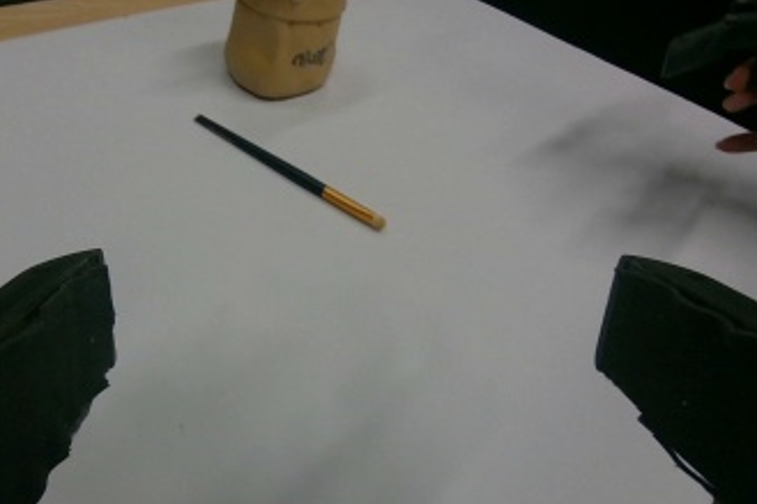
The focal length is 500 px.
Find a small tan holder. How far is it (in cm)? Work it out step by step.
Pixel: (279, 51)
Opposite edges: (228, 37), (334, 37)
Apparent size = 334 − 228 = 106 px
Actual size ≈ 7.7 cm
Distance from the camera = focal length × actual size ÷ apparent size = 500 × 7.7 ÷ 106 = 36.3 cm
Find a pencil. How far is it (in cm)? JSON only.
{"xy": [286, 169], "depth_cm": 31.5}
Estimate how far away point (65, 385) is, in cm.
7.4
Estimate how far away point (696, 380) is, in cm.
7.0
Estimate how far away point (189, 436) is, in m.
0.20
